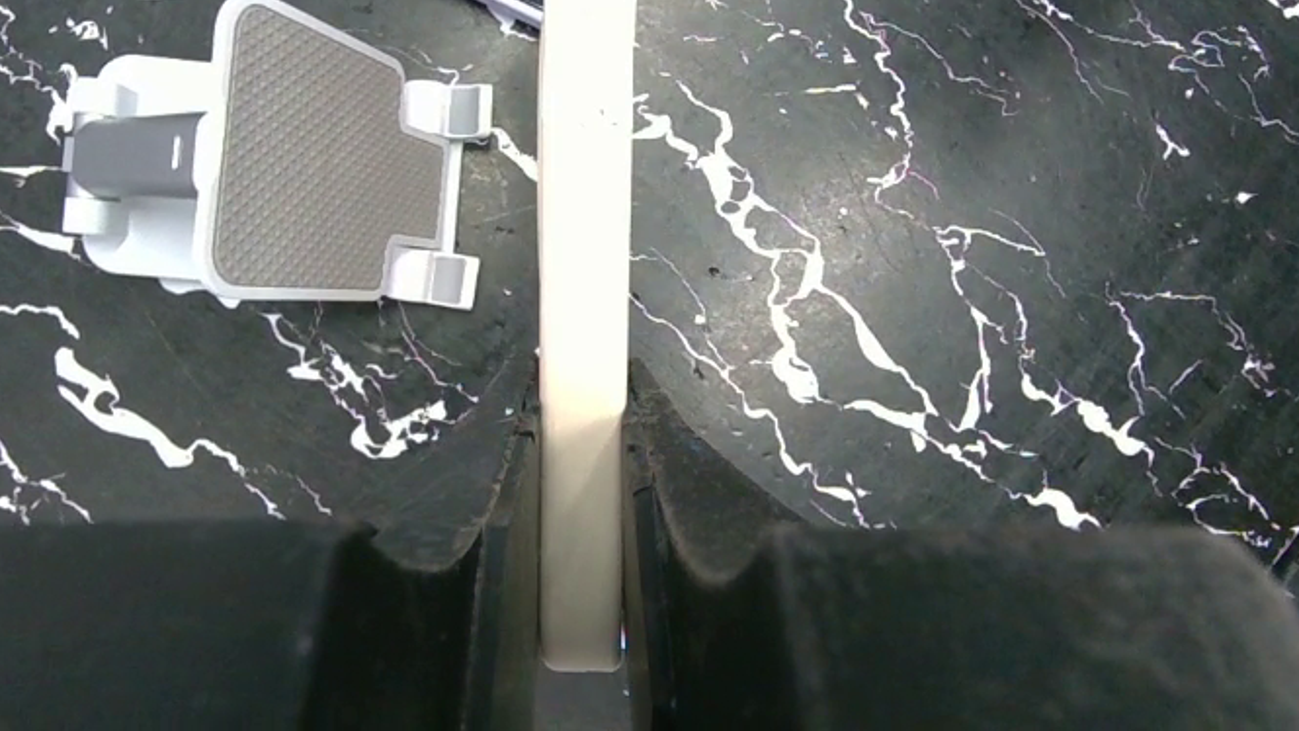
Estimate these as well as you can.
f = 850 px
I'm curious how wide the white phone stand is. Give it in metres. Number only.
0.064
What is the longest measurement of the white phone stand (metres)? Number only.
0.108
Tell me the distance from the camera to the white phone stand. Give it in metres. Number only.
0.181
